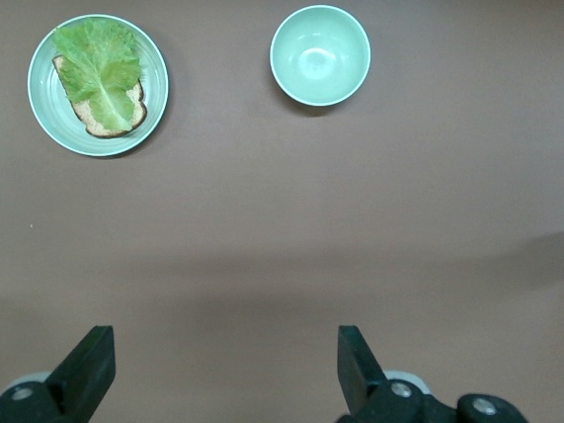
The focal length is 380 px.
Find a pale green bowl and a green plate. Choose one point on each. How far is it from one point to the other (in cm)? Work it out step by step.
Pale green bowl: at (321, 47), depth ≈ 55.1 cm
Green plate: at (51, 107), depth ≈ 55.1 cm
Difference across the image ≈ 39.9 cm
Depth difference = 55.1 - 55.1 = 0.0 cm
Total distance = √(difference across the image² + depth difference²) = √(39.9² + 0.0²) = 39.9 cm
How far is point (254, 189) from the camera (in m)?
0.57
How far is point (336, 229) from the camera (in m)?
0.58
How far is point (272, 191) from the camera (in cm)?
57.6
